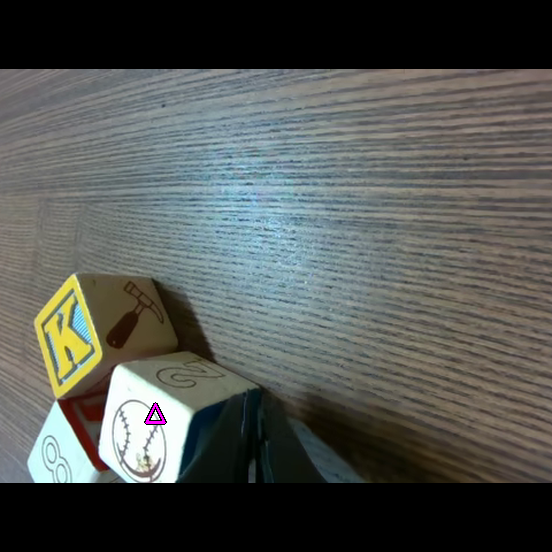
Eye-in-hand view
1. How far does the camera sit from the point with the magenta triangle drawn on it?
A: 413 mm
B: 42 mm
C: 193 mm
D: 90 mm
D
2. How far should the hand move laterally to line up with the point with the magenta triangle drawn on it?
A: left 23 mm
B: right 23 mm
A
